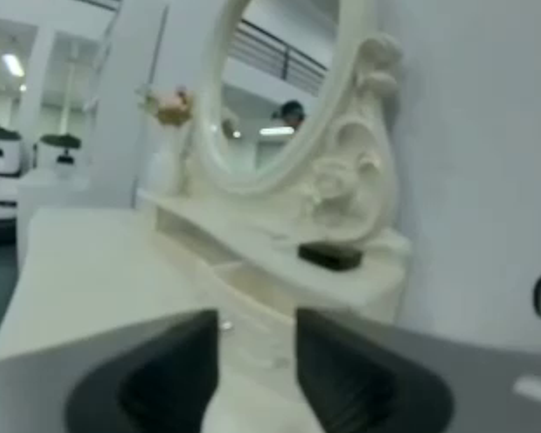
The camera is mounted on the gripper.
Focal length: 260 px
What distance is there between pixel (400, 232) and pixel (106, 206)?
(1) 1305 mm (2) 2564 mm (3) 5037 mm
(1) 1305 mm
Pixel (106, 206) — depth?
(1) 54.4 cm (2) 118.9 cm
(2) 118.9 cm
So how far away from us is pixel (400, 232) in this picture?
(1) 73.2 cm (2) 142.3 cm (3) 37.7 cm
(3) 37.7 cm
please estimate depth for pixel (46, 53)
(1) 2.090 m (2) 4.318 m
(1) 2.090 m
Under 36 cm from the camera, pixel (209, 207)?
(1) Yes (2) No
(2) No
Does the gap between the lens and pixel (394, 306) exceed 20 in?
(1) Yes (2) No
(2) No
